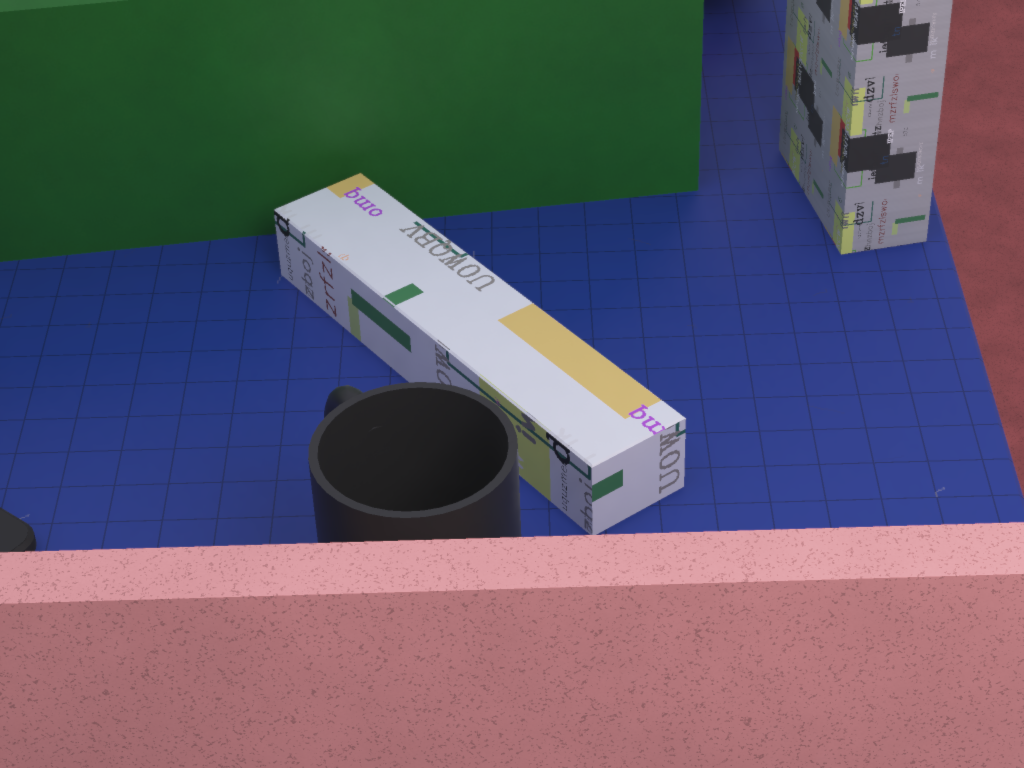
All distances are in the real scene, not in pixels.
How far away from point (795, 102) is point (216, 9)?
0.845 feet

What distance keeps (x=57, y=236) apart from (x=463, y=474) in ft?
0.937

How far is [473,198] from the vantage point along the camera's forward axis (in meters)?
0.952

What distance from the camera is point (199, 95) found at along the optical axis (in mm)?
902

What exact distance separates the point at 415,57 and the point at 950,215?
5.618ft

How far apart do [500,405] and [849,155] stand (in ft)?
0.643

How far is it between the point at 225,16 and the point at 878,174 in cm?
27.7

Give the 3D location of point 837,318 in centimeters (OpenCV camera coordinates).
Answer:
(13.4, -2.7, 88.9)

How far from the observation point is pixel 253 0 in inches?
34.57

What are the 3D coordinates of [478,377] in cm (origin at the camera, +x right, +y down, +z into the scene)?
(-1.3, -0.2, 81.2)

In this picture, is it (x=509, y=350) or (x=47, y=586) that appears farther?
(x=509, y=350)

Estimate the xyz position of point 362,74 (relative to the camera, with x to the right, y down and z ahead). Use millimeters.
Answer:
(-63, -130, 906)

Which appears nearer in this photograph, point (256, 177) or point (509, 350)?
point (509, 350)

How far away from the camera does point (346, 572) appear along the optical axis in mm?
578

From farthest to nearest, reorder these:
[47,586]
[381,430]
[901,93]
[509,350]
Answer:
[901,93] → [509,350] → [381,430] → [47,586]

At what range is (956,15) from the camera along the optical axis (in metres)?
2.891

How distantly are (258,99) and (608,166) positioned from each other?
157 millimetres

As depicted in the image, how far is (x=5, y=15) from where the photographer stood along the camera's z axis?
34.14 inches

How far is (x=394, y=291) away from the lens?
85.4 cm

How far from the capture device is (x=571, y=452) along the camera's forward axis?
77.6 cm

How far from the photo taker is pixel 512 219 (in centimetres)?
95.3

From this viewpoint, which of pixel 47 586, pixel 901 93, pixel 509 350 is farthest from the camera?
pixel 901 93

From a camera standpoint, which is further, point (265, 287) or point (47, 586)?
point (265, 287)
